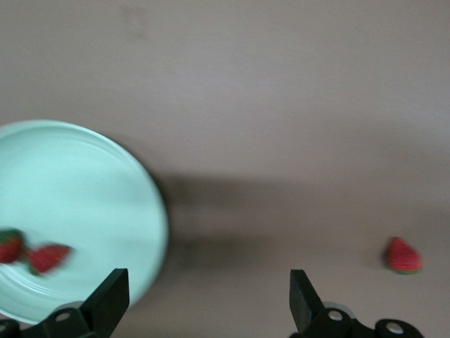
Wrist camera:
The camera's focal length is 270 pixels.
Q1. Should the gripper head left in the camera's view if it wants to get sideways closer to the strawberry at column 403, row 254?
A1. no

Q2. Which side of centre, right or left, is the only one the part of the plate at column 76, row 197 is present in?
A2. left

